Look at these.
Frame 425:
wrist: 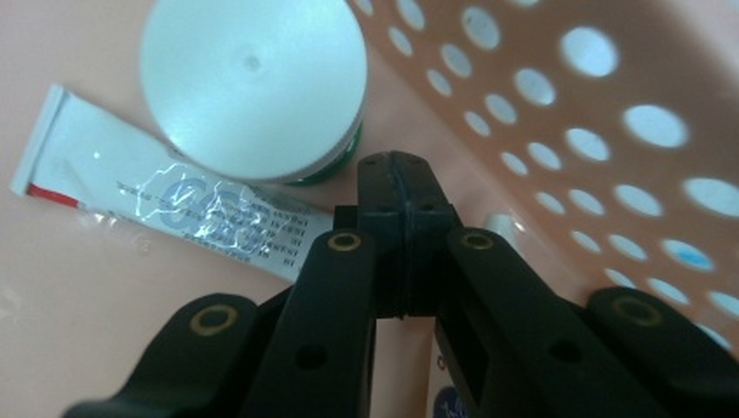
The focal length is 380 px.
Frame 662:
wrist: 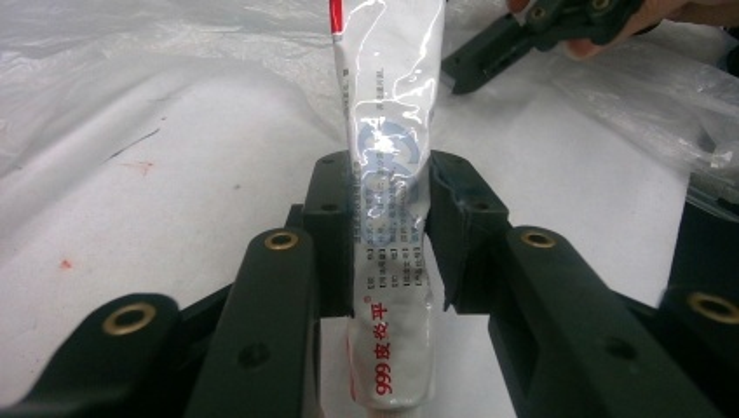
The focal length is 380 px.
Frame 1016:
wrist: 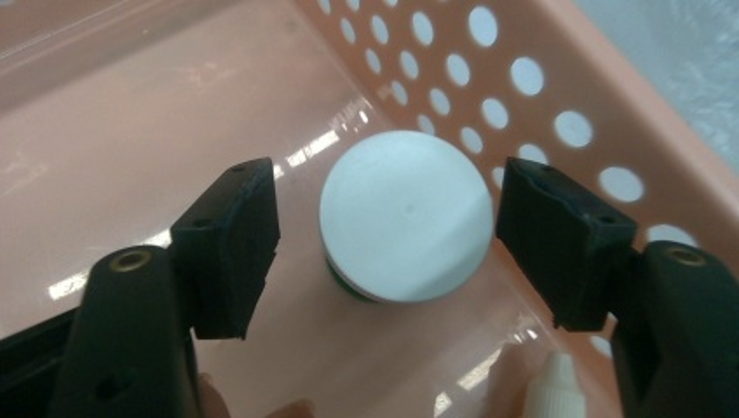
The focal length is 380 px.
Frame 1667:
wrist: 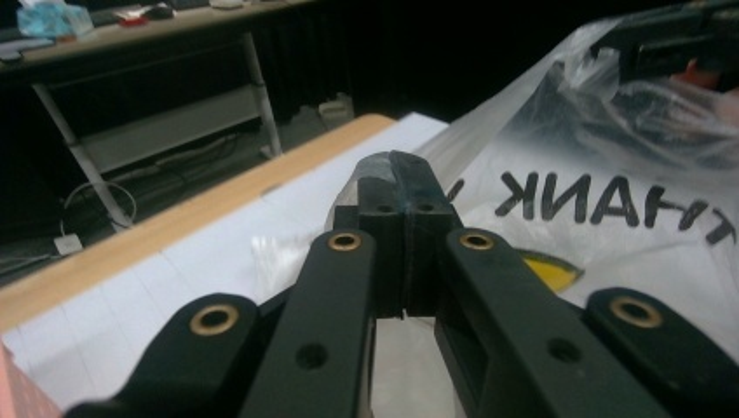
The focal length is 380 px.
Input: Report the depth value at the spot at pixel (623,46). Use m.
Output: approximately 0.150 metres
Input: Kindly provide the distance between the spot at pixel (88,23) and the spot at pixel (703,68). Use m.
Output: approximately 1.368 metres
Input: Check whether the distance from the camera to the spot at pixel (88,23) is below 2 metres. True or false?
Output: true
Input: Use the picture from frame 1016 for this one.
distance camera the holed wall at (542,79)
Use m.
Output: approximately 0.079 metres
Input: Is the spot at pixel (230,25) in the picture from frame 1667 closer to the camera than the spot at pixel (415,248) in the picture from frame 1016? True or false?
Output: false
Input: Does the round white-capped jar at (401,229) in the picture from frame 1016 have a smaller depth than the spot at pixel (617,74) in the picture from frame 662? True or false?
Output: true
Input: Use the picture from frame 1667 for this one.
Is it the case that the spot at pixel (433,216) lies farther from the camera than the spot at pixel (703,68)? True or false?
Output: false
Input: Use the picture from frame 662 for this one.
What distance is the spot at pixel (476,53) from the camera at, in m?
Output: approximately 0.170 metres
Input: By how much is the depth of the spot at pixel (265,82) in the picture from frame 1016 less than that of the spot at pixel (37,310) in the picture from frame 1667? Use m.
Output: 0.196 metres
